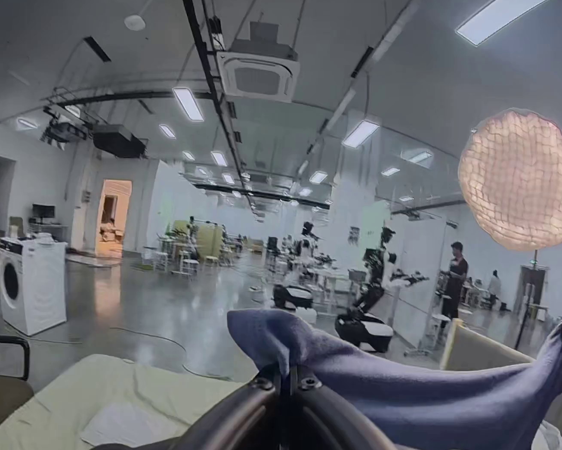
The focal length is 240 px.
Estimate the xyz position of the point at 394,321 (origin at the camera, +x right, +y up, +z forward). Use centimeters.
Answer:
(178.2, -145.3, 332.5)

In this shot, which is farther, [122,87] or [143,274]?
[122,87]

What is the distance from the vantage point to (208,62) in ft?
10.162

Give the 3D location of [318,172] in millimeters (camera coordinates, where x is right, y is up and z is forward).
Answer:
(1127, 1622, 7396)

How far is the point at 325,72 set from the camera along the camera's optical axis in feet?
16.279

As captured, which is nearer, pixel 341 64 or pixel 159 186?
pixel 341 64

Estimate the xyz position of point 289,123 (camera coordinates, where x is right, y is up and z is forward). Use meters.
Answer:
(0.246, 3.253, 7.459)

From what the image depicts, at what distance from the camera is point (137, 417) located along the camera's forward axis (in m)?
0.529

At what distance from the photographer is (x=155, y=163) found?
6.512 meters

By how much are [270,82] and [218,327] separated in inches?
129.70

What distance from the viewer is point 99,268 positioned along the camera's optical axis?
174.94 inches

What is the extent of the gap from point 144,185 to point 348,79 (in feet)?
19.771

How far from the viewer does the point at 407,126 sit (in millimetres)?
6120

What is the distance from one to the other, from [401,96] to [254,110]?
14.005ft

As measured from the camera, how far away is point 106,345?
66.34 inches

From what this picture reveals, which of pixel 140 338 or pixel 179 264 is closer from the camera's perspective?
pixel 140 338

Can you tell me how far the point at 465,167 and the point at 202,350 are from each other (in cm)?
267.2

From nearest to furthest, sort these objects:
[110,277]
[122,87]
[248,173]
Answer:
[110,277] < [122,87] < [248,173]

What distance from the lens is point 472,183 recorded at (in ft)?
4.034

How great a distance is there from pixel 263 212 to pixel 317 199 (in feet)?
6.075

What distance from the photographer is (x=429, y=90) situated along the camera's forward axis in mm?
4361

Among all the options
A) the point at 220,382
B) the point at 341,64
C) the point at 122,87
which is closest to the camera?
the point at 220,382

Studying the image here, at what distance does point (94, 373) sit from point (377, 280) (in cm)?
282.3
